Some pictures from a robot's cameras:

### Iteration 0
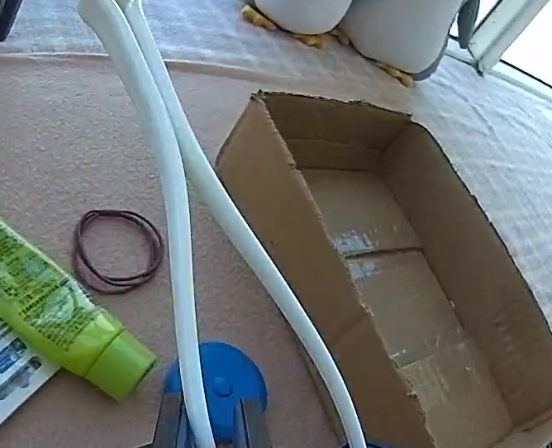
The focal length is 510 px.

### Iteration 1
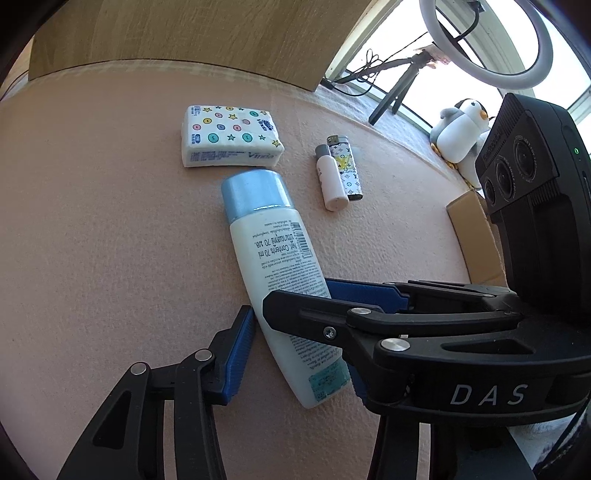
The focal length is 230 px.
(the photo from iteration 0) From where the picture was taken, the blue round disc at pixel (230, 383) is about 9.2 inches away.
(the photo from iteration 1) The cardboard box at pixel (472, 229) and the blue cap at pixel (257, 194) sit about 13.5 inches from each other.
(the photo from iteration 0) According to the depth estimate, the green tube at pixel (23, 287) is 8.2 inches from the camera.
